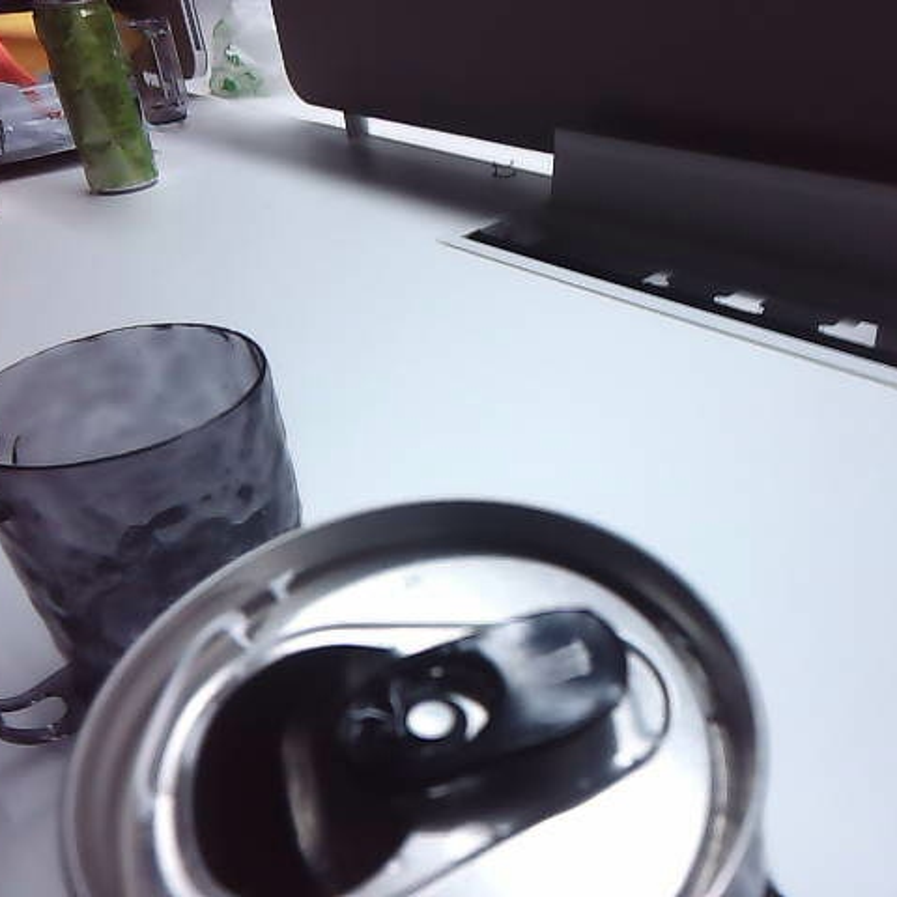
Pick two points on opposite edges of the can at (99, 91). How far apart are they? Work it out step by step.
Physical span ≈ 5.5 cm
Edge pixels: (62, 103), (131, 82)
Span in the image = √((131 − 62)² + (103 − 82)²) = 72 px
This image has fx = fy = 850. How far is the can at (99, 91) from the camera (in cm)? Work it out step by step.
Distance = focal length × physical span / span in the image = 850 × 5.5 / 72 = 64.9 cm
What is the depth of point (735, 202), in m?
0.522
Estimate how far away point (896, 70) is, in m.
0.451
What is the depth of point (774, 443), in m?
0.359
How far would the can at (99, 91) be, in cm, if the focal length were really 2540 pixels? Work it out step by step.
Distance = focal length × physical span / span in the image = 2540 × 5.5 / 72 = 194.0 cm
